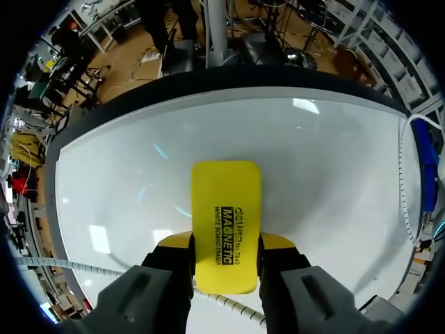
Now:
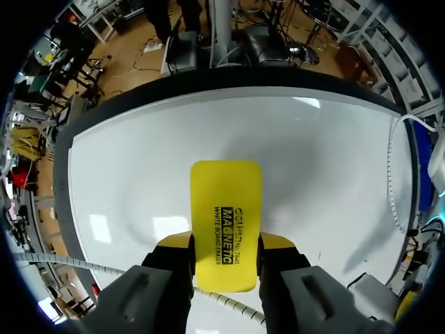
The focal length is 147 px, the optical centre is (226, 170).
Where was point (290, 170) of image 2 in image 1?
[292, 186]
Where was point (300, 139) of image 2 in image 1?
[304, 147]
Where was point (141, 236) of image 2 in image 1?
[125, 258]
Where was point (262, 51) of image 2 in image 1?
[259, 57]
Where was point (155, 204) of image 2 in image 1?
[136, 224]
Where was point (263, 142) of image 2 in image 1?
[259, 153]
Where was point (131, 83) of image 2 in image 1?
hidden
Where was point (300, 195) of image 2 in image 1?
[304, 215]
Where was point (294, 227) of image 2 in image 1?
hidden
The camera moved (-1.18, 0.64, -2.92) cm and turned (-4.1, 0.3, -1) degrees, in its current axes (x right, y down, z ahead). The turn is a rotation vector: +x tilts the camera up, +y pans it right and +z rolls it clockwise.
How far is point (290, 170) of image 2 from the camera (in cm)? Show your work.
Match in image 1: (292, 186)
Lens distortion: too large to triangulate
Estimated depth: about 16.1 cm
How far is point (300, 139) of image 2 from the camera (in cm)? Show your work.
Match in image 1: (304, 147)
Lens distortion: too large to triangulate
Estimated depth: about 16.2 cm
